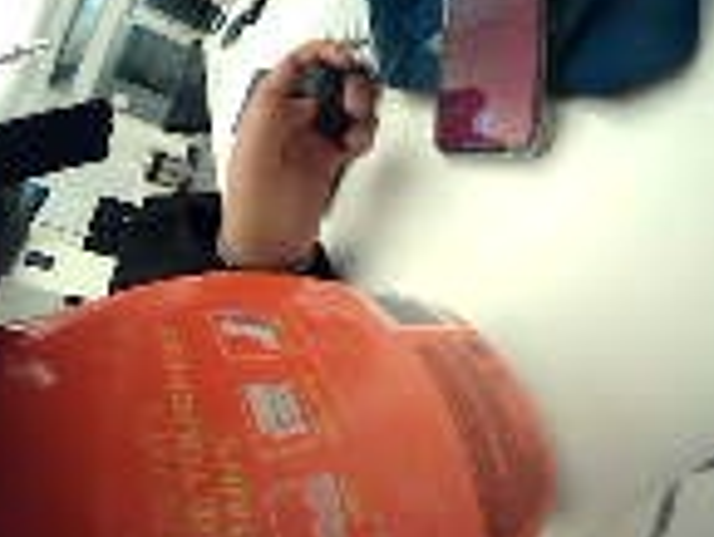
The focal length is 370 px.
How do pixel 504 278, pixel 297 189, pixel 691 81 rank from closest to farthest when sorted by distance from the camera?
1. pixel 691 81
2. pixel 504 278
3. pixel 297 189

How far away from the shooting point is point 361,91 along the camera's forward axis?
0.707 ft

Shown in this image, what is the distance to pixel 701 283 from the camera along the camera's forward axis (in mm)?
95

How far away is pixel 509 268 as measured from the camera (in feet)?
0.548

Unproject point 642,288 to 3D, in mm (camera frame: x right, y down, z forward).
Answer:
(105, 11, 114)

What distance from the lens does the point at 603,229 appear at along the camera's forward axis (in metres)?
0.131

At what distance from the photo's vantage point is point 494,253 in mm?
175

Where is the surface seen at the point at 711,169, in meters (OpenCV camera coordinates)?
(0.129, -0.032, 0.095)

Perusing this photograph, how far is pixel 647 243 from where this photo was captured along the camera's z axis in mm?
115

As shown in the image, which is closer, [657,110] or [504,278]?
[657,110]

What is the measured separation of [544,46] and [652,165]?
76 mm

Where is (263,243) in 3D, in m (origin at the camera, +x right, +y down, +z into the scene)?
(-0.060, -0.015, 0.238)

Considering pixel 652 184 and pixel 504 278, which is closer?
pixel 652 184

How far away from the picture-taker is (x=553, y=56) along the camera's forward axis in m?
0.141

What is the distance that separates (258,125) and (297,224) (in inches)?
2.63

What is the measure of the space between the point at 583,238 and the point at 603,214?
0.013 m

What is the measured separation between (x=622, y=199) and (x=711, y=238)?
0.040 m

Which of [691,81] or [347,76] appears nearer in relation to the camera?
[691,81]

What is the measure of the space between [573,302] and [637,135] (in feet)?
0.252

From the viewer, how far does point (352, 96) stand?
21.6 centimetres

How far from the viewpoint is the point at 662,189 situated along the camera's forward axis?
0.365ft

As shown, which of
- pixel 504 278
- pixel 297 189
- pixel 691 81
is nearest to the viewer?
pixel 691 81

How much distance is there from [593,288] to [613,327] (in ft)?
0.059
